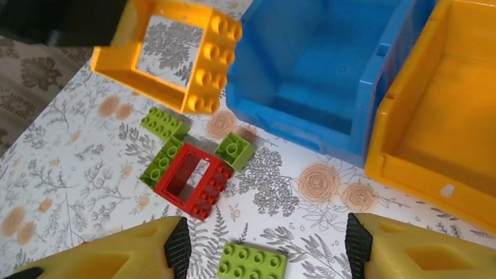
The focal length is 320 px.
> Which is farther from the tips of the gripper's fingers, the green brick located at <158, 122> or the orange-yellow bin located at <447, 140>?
the green brick
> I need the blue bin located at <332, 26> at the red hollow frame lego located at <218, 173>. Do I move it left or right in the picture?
left
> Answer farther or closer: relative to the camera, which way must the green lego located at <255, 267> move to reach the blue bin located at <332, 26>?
farther
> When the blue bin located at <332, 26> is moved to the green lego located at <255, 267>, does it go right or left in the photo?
left
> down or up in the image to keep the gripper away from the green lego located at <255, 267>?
up
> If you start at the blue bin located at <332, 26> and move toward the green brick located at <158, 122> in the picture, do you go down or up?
down
